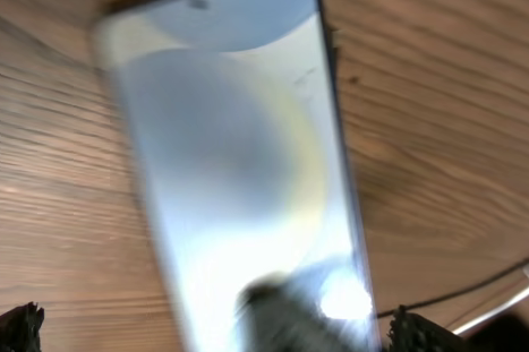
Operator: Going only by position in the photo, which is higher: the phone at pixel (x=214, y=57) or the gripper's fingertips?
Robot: The phone at pixel (x=214, y=57)
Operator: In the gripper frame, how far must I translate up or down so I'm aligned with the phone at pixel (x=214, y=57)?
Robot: Up: 2.4 inches
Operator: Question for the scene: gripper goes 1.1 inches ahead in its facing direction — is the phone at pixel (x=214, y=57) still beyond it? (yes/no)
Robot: Yes
